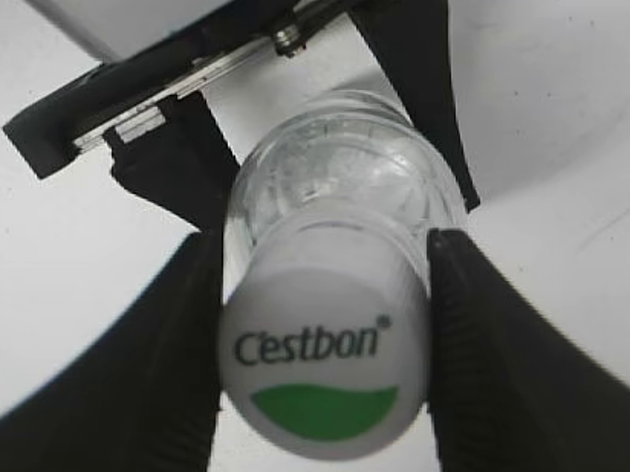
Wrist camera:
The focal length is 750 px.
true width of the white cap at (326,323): 3 centimeters
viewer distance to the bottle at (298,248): 11 centimeters
